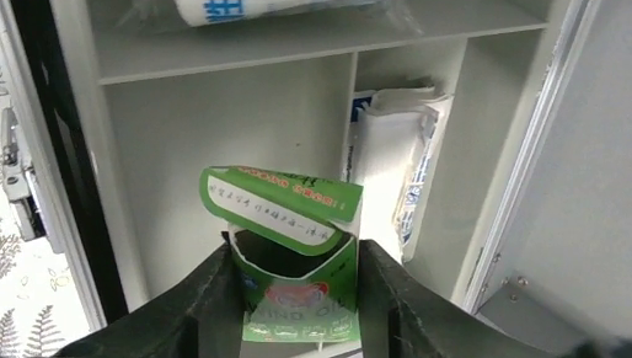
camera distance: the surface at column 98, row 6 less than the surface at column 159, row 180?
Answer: Yes.
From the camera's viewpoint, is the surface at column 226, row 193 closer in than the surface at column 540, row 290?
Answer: Yes.
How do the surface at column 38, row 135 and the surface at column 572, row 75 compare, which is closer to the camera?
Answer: The surface at column 38, row 135.
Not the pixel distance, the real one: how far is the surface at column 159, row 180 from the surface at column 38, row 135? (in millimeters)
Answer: Approx. 57mm.
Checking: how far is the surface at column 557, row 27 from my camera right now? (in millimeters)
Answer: Approx. 168mm.
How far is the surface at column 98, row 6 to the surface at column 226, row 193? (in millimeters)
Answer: Approx. 55mm.
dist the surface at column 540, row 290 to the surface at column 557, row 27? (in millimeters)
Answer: Approx. 155mm.
